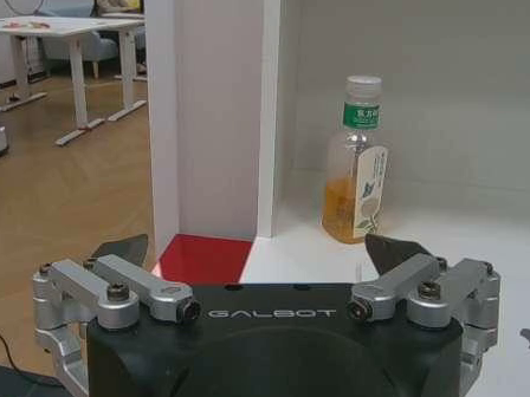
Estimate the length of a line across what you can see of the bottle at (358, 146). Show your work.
True size ≈ 20.4 cm
Endpoints: (349, 243), (365, 76)
Size in the image = √((365 - 349)² + (243 - 76)²) = 168 px
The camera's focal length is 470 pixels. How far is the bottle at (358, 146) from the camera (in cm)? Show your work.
Distance from the camera = focal length · true size / size in the image = 470 · 20.4 / 168 = 57.1 cm
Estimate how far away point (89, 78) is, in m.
4.89
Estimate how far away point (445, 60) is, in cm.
69.3
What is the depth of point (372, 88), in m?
0.53
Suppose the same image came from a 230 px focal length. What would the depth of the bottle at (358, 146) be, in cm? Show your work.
Distance from the camera = focal length · true size / size in the image = 230 · 20.4 / 168 = 27.9 cm
